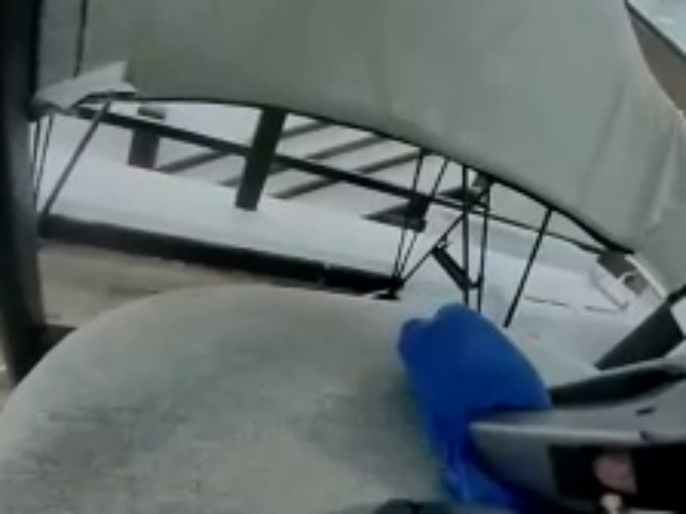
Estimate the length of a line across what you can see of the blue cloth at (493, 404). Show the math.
Real size ≈ 5.6 cm
Edges: (423, 427), (543, 389)
Apparent size = sqrt((543 - 423)^2 + (427 - 389)^2) = 126 px
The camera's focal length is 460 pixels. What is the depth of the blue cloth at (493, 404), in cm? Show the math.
Distance = focal length * real size / apparent size = 460 * 5.6 / 126 = 20.4 cm
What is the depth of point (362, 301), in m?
0.310
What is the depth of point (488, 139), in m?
0.381
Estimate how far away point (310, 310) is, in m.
0.270
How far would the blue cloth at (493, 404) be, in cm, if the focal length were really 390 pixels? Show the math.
Distance = focal length * real size / apparent size = 390 * 5.6 / 126 = 17.3 cm
